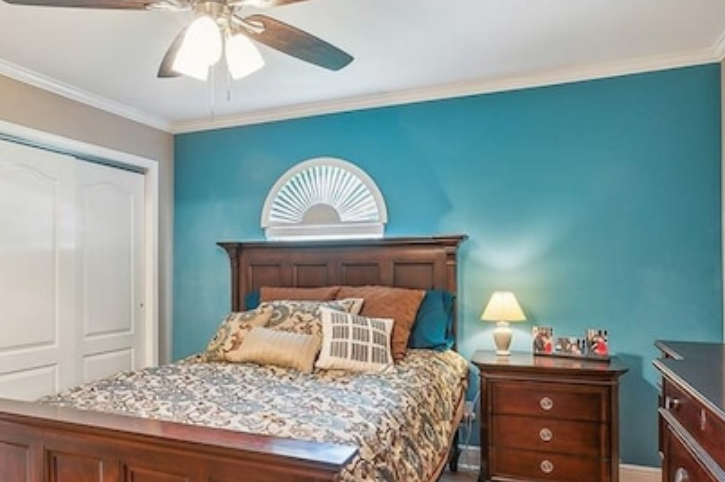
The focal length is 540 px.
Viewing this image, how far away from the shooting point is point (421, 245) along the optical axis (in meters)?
3.56

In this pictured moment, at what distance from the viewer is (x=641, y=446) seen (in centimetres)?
324

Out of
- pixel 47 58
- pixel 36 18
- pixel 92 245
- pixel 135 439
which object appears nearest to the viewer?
pixel 135 439

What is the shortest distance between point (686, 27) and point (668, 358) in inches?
74.1

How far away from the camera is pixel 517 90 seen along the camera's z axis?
11.5ft

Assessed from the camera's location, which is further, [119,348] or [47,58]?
[119,348]

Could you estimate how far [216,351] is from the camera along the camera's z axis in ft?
9.76

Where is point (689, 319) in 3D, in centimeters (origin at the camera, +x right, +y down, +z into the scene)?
(178, 44, 320)

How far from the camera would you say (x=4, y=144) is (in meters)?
2.91

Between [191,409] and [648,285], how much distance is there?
2622 mm

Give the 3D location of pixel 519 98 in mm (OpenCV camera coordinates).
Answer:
(937, -868, 3501)

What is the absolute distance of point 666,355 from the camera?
1.80 meters

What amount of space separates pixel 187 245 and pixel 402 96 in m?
2.01

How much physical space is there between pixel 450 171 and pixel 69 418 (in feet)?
8.74

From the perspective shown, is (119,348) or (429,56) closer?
(429,56)

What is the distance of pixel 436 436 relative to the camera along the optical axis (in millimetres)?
2479

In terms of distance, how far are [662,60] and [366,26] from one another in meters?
1.73

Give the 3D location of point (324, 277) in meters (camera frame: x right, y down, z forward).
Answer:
(-0.28, 0.26, 3.75)

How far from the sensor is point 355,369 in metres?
2.73

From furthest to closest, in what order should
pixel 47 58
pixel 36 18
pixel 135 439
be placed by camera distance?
pixel 47 58 → pixel 36 18 → pixel 135 439

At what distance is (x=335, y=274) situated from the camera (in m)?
3.72

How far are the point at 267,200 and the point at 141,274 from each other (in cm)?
112

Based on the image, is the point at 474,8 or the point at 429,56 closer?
the point at 474,8
